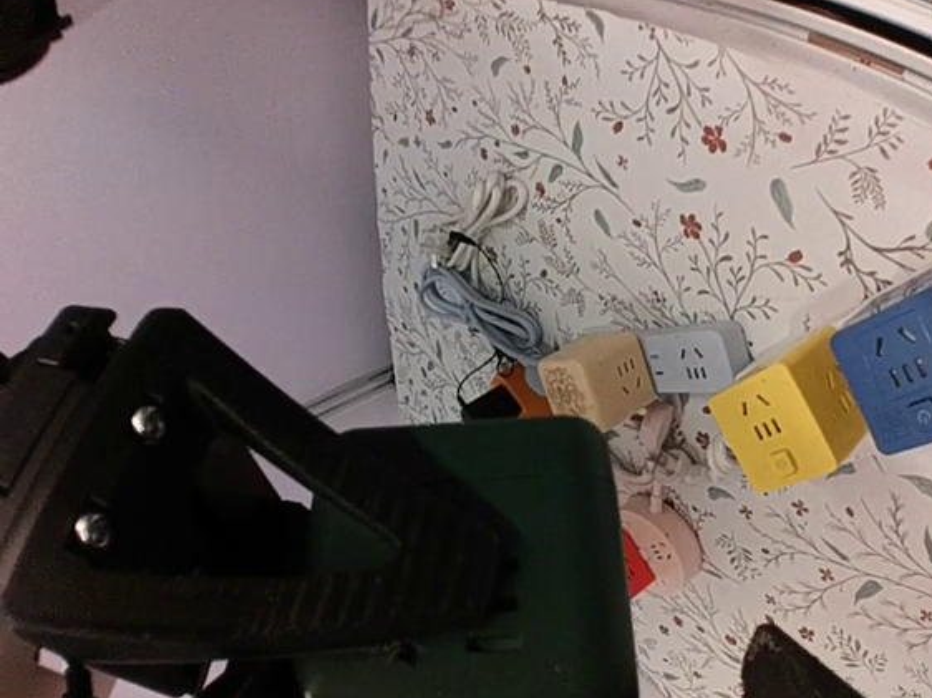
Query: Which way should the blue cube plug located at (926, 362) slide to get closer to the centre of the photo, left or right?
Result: left
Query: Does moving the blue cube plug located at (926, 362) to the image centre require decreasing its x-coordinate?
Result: yes
